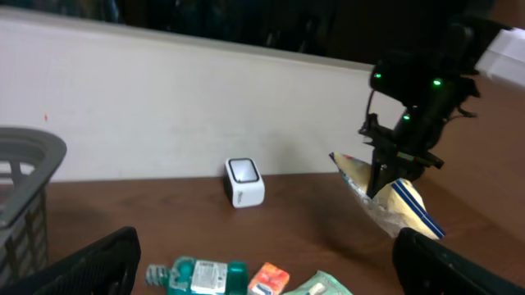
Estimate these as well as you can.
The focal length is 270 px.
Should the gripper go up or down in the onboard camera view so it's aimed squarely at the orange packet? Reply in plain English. Down from the camera's view.
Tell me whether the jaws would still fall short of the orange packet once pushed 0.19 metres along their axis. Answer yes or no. yes
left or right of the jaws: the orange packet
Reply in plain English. It's right for the orange packet.
